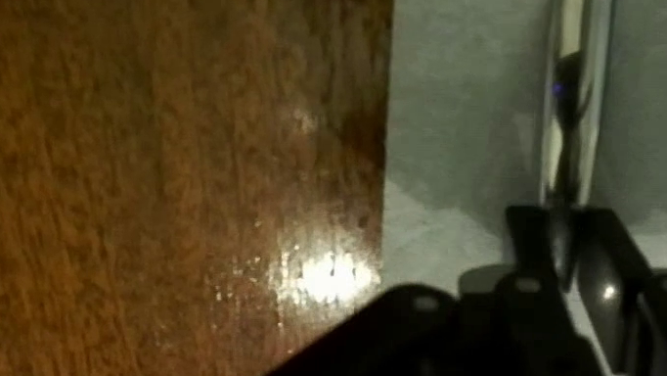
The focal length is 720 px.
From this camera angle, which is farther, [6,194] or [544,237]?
[6,194]

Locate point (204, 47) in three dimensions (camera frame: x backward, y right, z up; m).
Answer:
(-0.167, -0.029, 0.032)

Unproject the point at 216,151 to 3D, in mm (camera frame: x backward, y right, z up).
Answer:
(-174, -27, 9)

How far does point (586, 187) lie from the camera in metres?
0.162

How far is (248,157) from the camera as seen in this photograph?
174 millimetres

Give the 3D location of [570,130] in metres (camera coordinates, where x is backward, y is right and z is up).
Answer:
(-0.158, 0.054, 0.013)

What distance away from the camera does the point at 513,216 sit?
6.24 inches

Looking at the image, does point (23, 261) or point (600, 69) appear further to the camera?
point (23, 261)

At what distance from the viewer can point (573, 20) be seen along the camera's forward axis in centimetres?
15.2

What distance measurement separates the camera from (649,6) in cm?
15.2

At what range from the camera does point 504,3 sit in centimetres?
15.6

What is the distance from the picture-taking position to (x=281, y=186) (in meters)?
0.175

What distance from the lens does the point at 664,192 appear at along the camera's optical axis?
6.41 inches

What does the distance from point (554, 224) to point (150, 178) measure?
3.79 inches

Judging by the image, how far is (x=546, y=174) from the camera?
163 millimetres

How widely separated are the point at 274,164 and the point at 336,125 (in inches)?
0.70

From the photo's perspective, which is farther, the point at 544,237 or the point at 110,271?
the point at 110,271

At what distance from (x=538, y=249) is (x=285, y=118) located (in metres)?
0.066

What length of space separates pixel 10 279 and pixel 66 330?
0.060 ft

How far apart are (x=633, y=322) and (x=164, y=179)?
11.1 cm

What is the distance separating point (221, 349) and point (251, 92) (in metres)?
0.068
